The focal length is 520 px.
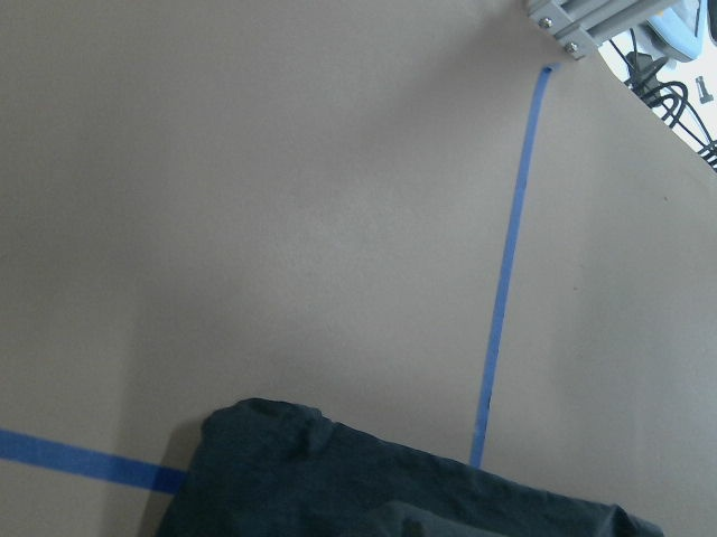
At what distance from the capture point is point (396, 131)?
0.320 metres

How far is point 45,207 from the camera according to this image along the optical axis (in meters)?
0.213

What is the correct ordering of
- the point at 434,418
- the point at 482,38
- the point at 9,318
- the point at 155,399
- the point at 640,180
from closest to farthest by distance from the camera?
the point at 9,318, the point at 155,399, the point at 434,418, the point at 482,38, the point at 640,180

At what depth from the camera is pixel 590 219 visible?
41.8 cm

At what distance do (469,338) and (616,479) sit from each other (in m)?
0.178

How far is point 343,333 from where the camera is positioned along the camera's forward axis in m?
0.280

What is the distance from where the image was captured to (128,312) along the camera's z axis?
224 mm

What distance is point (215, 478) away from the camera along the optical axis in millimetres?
223

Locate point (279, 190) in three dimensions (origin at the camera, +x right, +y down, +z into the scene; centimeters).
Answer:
(-4.2, -4.2, 27.2)

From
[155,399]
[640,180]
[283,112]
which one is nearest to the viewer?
[155,399]

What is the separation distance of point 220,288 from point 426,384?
0.134 meters

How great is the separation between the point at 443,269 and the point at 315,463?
14.2 centimetres

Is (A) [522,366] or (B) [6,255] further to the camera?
(A) [522,366]

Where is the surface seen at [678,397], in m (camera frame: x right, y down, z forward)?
(0.277, 0.110, 0.451)

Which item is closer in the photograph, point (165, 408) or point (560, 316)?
point (165, 408)

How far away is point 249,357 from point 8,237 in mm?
111

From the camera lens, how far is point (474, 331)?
332mm

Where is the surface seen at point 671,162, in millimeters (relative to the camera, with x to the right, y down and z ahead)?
(302, -105, 502)

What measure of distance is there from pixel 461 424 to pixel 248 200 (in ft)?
0.596

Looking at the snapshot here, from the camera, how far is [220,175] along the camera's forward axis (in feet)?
0.839

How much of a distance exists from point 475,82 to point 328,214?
0.162 metres

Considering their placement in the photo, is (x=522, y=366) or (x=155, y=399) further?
(x=522, y=366)

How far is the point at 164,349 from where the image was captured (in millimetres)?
230
